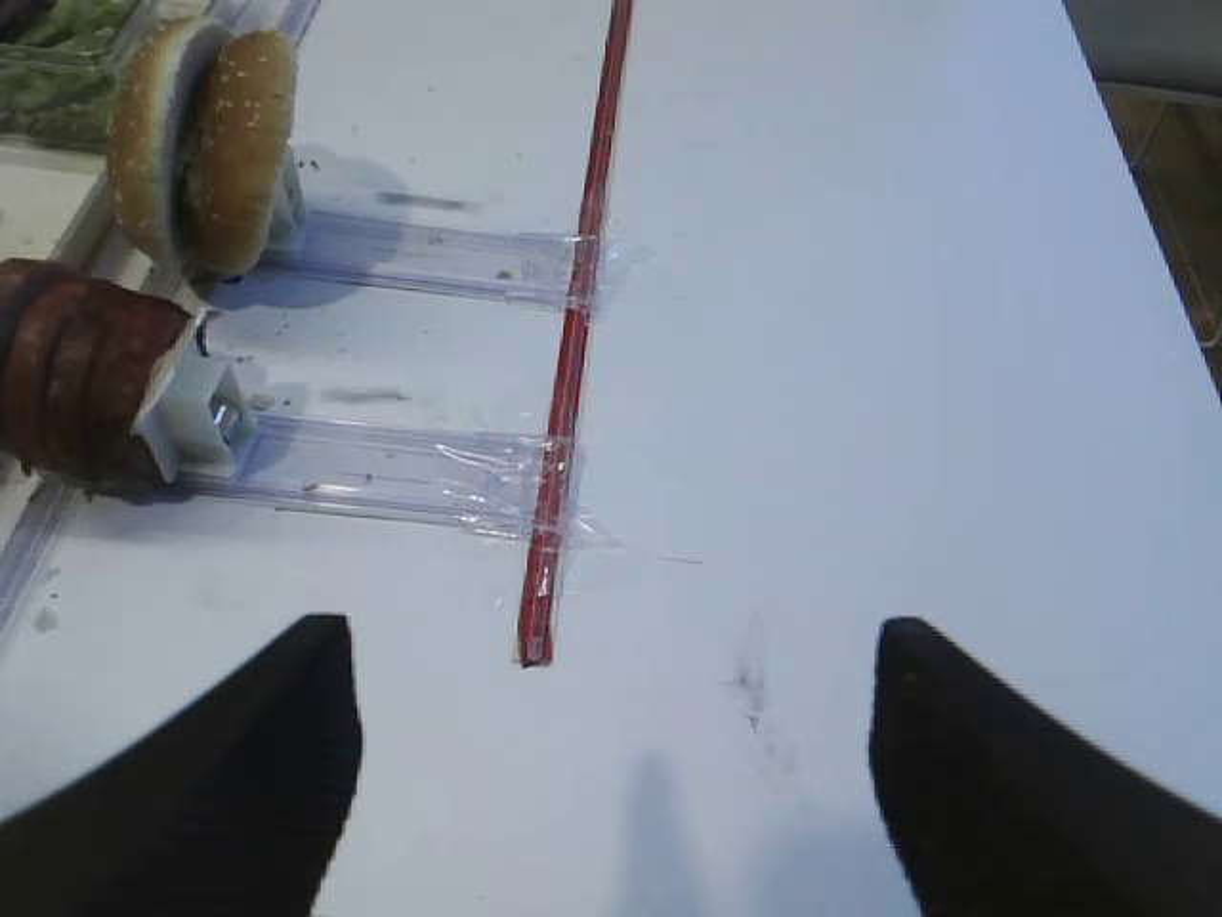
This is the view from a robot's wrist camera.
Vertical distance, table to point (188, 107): 8.1 cm
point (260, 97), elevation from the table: 8.7 cm
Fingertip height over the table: 16.9 cm
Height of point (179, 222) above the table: 4.7 cm
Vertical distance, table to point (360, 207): 0.0 cm
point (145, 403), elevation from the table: 4.8 cm
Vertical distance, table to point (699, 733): 0.0 cm
